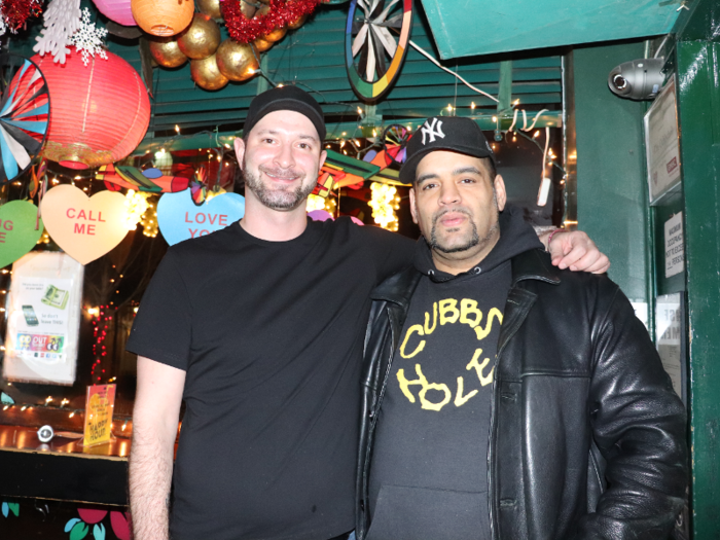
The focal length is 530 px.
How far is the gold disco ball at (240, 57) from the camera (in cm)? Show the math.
Opposite edges: (230, 38), (230, 80)
Real span ~ 25.4 cm
Span in the image = 80 - 38 = 42 px
Distance from the camera = focal length * real span / span in the image = 530 * 25.4 / 42 = 320.5 cm
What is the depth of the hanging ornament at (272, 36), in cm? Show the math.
Opposite edges: (264, 39), (287, 28)
Real span ~ 15.5 cm
Span in the image = sqrt((287 - 264)**2 + (39 - 28)**2) = 25 px
Distance from the camera = focal length * real span / span in the image = 530 * 15.5 / 25 = 328.6 cm
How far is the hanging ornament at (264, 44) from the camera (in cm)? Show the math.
Opposite edges: (258, 51), (272, 41)
Real span ~ 10.4 cm
Span in the image = sqrt((272 - 258)**2 + (51 - 41)**2) = 17 px
Distance from the camera = focal length * real span / span in the image = 530 * 10.4 / 17 = 324.2 cm
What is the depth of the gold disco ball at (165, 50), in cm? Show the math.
Opposite edges: (151, 55), (185, 55)
Real span ~ 21.5 cm
Span in the image = 185 - 151 = 34 px
Distance from the camera = focal length * real span / span in the image = 530 * 21.5 / 34 = 335.1 cm
